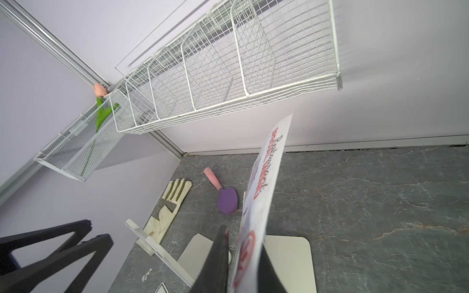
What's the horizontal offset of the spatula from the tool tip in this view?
29 millimeters left
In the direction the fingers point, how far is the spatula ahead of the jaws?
roughly 312 millimeters
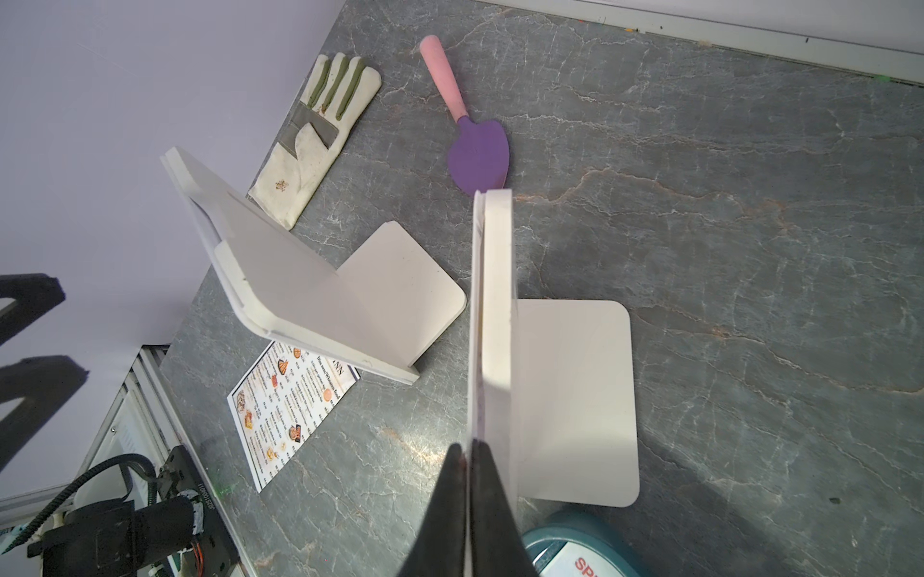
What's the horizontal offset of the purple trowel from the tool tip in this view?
14 millimeters right
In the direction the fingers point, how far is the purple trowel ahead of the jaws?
roughly 315 millimeters
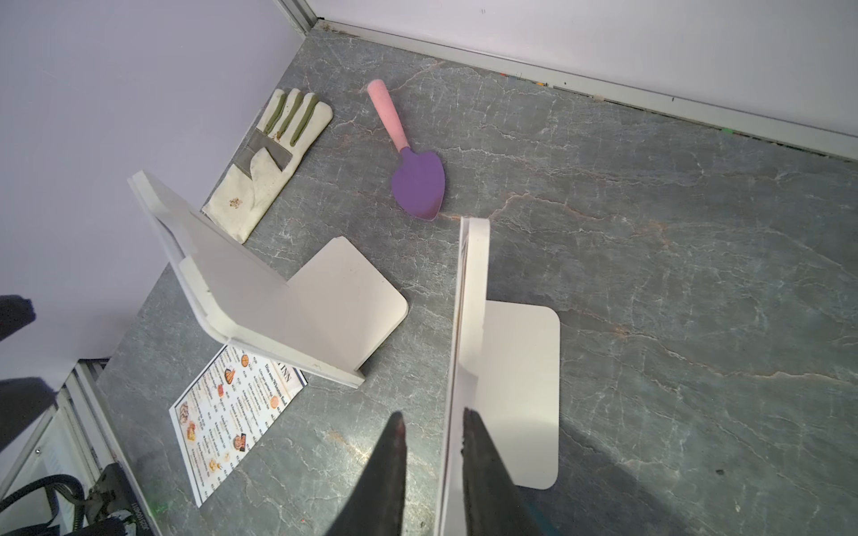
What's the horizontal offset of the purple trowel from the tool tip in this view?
19 millimeters left
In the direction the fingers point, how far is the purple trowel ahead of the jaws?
roughly 318 millimeters
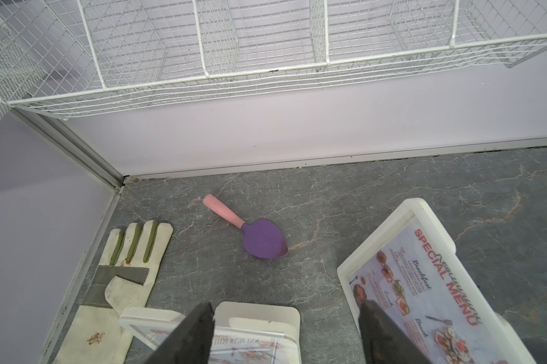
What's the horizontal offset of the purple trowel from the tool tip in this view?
33 millimeters left
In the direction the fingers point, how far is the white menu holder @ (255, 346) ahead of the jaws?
roughly 49 millimeters
